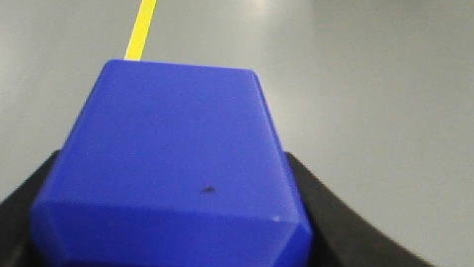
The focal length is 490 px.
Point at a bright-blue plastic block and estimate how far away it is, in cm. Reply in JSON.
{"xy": [170, 141], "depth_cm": 9.9}
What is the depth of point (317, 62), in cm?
170.5
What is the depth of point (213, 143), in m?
0.10
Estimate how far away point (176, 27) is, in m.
1.81
